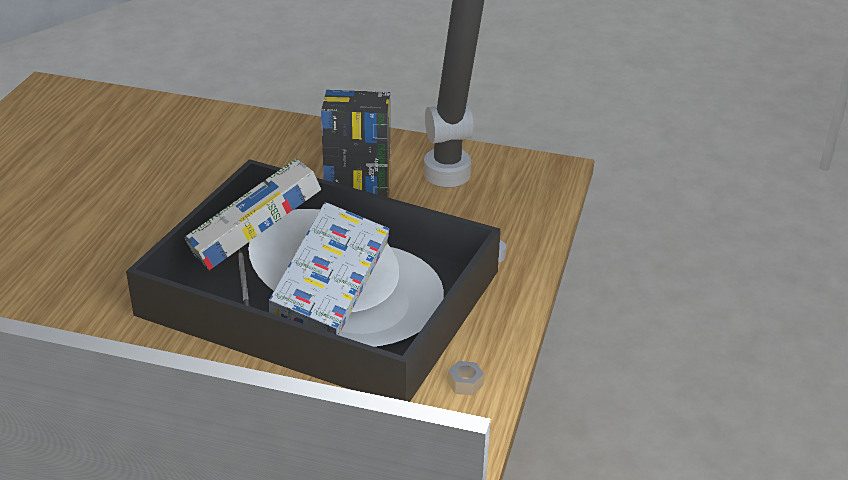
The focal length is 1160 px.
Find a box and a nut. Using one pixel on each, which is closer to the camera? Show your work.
Box: pixel (357, 139), depth ~ 168.6 cm
Nut: pixel (466, 372), depth ~ 145.3 cm
Depths: 145.3 < 168.6
Closer: nut
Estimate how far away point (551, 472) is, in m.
2.218
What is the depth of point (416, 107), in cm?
333.0
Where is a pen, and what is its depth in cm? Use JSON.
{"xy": [243, 278], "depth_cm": 159.5}
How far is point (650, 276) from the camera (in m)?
2.713
